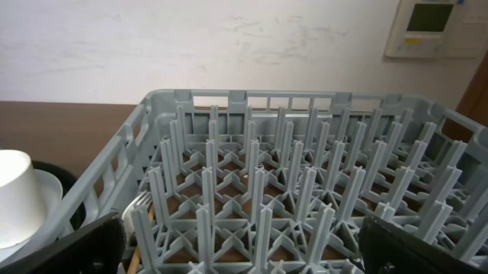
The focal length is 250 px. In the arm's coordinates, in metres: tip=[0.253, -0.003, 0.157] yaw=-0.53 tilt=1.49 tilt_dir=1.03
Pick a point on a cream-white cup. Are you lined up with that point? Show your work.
Cream-white cup: pixel (23, 209)
Spot straight below the gripper: below the image
Offset right in the image ≈ -0.221 m
Offset up in the image ≈ 0.115 m
Image right, in the arm's axes = (cos(yaw), sin(yaw)) = (cos(-0.53), sin(-0.53)) = (0.863, -0.506)
Image up, in the arm's axes = (-sin(yaw), cos(yaw)) = (0.506, 0.863)
Move = offset right · image right + offset up · image up = -0.221 · (0.863, -0.506) + 0.115 · (0.506, 0.863) = (-0.133, 0.211) m
Target = tip + move = (0.253, -0.003) + (-0.133, 0.211) = (0.120, 0.208) m
Length of the move = √((-0.133)² + 0.211²) = 0.249 m
Lined up (within 0.02 m)? 0.249 ≥ 0.02, so no
